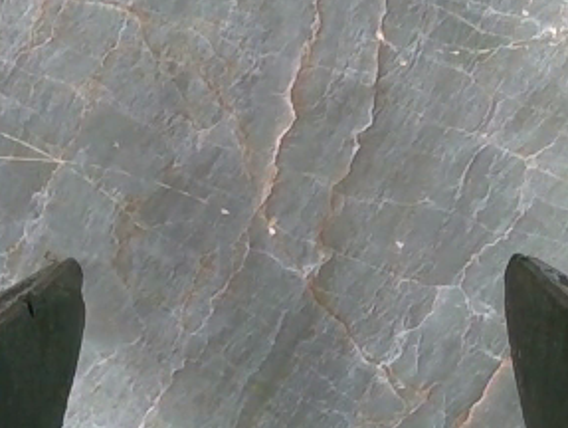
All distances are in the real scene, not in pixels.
distance between the spot at pixel (32, 377) and the spot at pixel (357, 304) - 0.12 m.
line length the spot at pixel (414, 357) to the spot at pixel (218, 218) - 0.07 m.
spatial distance the spot at pixel (295, 246) to the spot at pixel (270, 375) - 0.04 m.
which farther the spot at pixel (218, 218) or the spot at pixel (32, 377) - The spot at pixel (218, 218).
depth of the spot at pixel (414, 357) - 0.23 m.
the spot at pixel (295, 246) depth value - 0.23 m.
